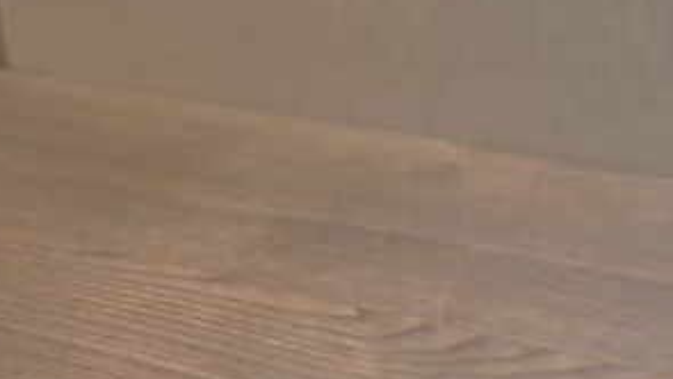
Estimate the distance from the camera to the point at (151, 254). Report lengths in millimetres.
442 mm

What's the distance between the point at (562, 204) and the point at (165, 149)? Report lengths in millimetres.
299 mm

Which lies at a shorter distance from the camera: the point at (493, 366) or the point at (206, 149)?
The point at (493, 366)

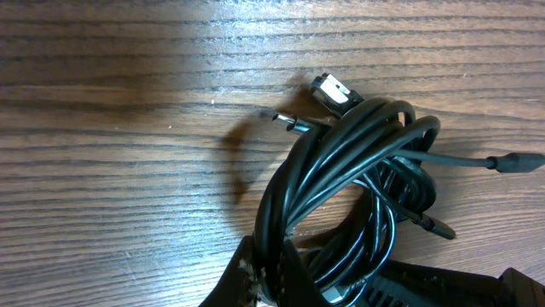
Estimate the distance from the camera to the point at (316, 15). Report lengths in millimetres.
111 mm

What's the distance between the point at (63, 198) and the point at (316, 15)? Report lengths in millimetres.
123 mm

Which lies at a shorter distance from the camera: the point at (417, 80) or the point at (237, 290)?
The point at (237, 290)

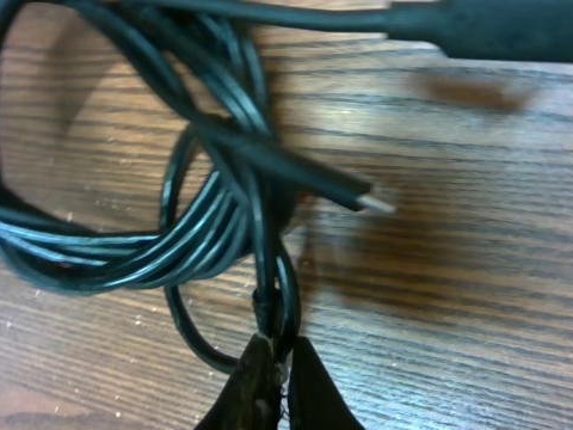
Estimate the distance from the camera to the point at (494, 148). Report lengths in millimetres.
101 mm

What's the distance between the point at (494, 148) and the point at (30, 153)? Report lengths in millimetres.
166 mm

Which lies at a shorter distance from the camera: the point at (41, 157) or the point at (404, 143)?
The point at (404, 143)

